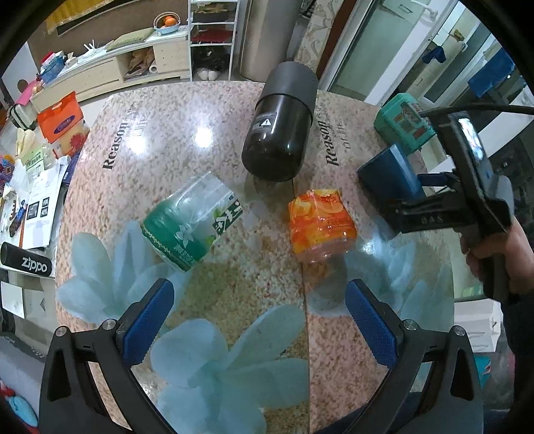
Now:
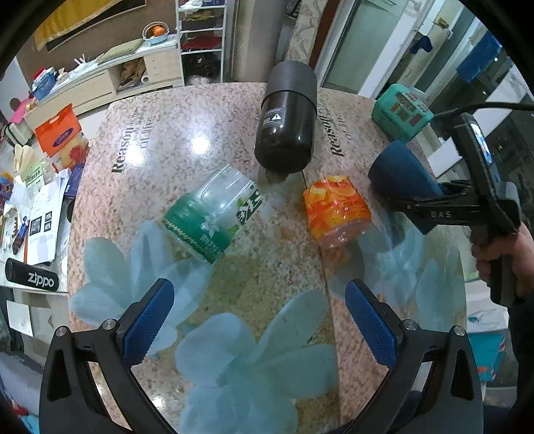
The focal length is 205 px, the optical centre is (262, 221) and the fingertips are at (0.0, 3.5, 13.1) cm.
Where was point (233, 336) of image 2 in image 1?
[207, 342]
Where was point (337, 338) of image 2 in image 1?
[311, 353]
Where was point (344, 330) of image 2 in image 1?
[320, 346]
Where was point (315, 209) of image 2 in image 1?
[297, 223]
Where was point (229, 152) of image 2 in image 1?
[219, 154]
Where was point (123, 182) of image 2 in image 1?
[113, 179]
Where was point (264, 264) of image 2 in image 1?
[242, 273]
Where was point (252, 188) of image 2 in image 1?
[231, 198]
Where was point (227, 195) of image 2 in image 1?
[204, 205]
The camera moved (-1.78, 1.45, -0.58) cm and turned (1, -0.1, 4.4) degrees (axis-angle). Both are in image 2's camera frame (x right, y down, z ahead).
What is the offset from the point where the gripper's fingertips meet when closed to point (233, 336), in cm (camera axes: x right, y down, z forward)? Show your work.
Match in image 1: (207, 342)
Lens distortion: too large to triangulate
Estimated depth ~ 18.2 cm
Right of the camera ~ -2.9 cm
Down from the camera ~ 11.6 cm
Offset = (right, down, depth) - fingertips = (-2.9, 11.6, 18.2) - (0.0, 3.5, 13.1) = (-2.9, 8.1, 5.1) cm
If I closed now, would that point be between the fingertips? no
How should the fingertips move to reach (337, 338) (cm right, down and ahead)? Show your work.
Match in image 1: (311, 353)
Lens distortion: too large to triangulate
Estimated depth ~ 19.3 cm
Right of the camera ~ 8.4 cm
Down from the camera ~ 13.1 cm
Offset = (right, down, depth) - fingertips = (8.4, 13.1, 19.3) - (0.0, 3.5, 13.1) = (8.4, 9.6, 6.2) cm
If I closed now, would that point be between the fingertips? no
